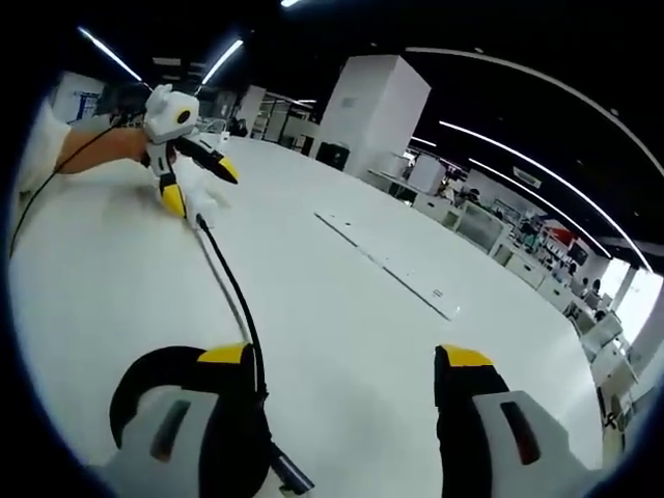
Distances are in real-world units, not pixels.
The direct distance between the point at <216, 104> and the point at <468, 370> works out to 6.97 m.
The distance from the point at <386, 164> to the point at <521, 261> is 1.92 m.
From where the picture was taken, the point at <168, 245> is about 0.18 m away.
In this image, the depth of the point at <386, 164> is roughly 2.57 m.
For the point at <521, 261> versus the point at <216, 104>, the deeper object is the point at <216, 104>.
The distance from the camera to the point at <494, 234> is 1.52 m.
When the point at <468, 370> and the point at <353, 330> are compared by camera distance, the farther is the point at <353, 330>.
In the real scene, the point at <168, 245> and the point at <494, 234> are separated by 1.98 m, point to point.
